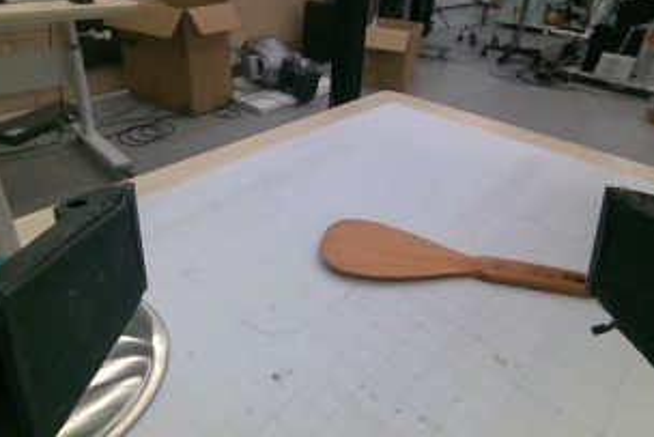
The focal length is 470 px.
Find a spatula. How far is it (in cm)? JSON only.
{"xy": [373, 250], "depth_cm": 39.5}
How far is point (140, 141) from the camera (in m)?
1.994
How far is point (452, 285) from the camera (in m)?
0.368
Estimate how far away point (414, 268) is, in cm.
37.6
